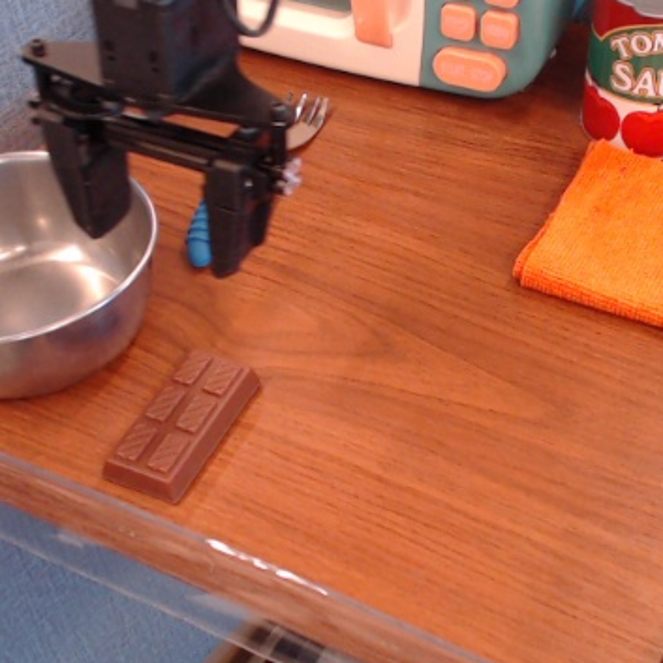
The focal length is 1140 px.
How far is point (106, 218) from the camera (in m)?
0.424
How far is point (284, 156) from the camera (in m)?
0.377
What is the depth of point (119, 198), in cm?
42.8
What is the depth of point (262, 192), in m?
0.388
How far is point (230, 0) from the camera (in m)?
0.382
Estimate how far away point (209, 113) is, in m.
0.367
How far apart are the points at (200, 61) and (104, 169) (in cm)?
6.4
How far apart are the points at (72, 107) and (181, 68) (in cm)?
5.0
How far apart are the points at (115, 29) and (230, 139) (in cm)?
4.9
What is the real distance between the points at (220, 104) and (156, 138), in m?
0.032
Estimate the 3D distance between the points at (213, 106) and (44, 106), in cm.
6.7
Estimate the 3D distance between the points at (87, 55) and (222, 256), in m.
0.082
